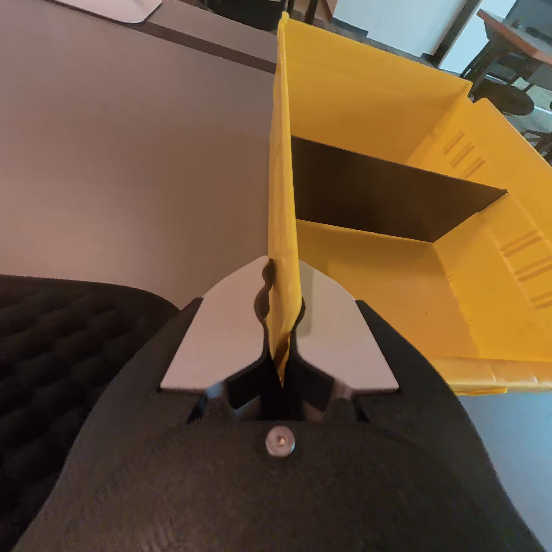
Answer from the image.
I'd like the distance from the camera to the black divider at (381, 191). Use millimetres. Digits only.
202
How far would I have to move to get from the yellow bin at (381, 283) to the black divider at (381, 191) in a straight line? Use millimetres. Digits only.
81
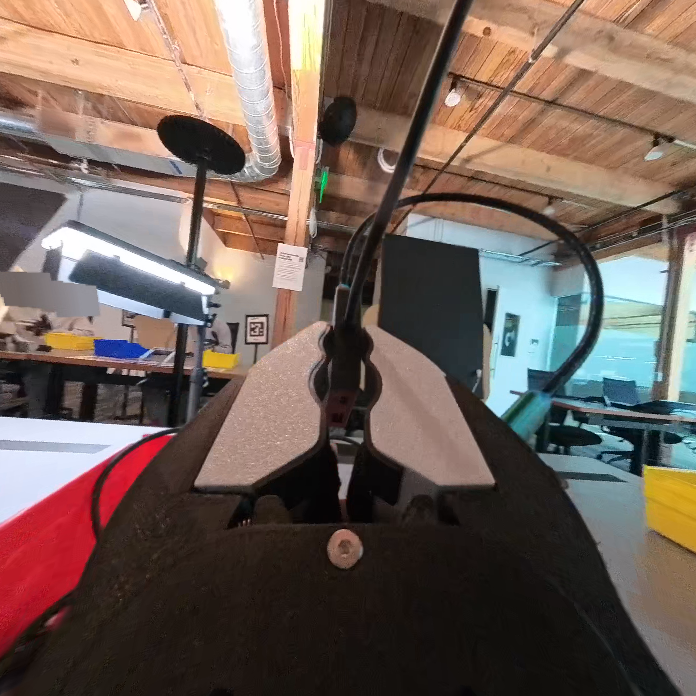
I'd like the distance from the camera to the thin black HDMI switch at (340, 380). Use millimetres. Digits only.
128
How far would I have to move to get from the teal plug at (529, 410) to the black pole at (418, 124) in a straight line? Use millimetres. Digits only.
114
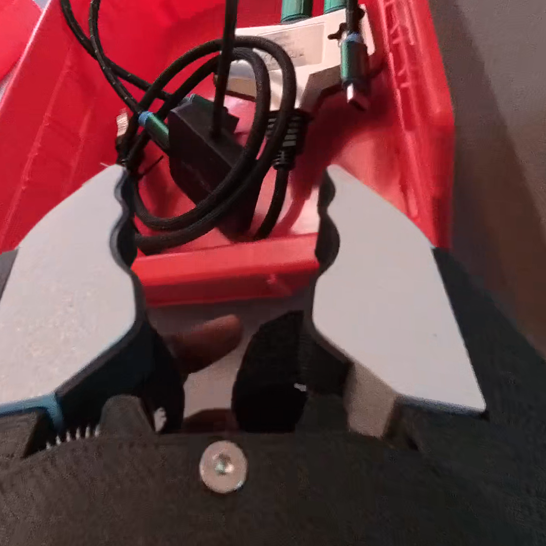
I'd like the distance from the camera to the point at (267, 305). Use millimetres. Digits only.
214
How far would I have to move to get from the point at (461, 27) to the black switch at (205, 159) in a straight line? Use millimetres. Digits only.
177
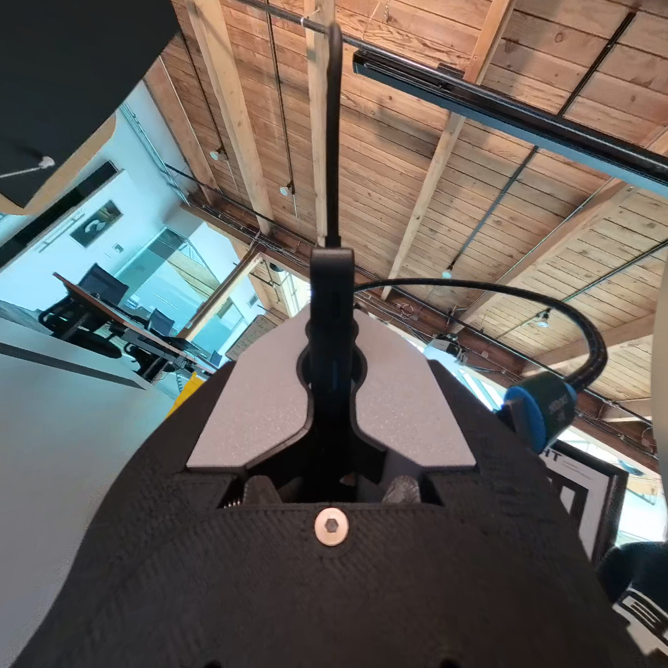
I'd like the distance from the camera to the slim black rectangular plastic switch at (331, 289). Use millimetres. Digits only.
82
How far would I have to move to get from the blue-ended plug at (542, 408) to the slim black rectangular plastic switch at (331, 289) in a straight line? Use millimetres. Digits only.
80
